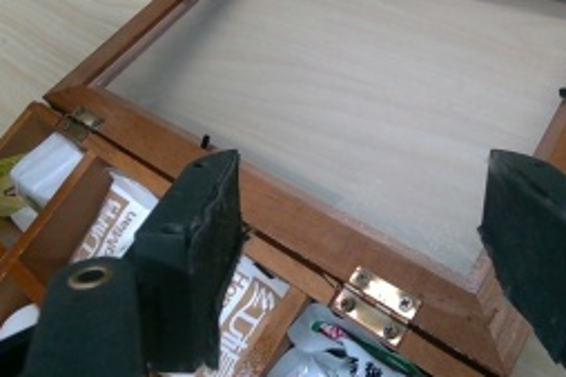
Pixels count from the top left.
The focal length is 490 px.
1. Is the hinge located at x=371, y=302 more than 4 centimeters wide from edge to edge? (Y/N)
N
2. From the camera's viewpoint, does the hinge sit closer or farther than the lid?
closer
3. If we moved the hinge instead of the camera, which way sideways would it need to go to be horizontally centred in the photo?
left
4. I need the image direction: is the lid up or down from the hinge in this shot?
up
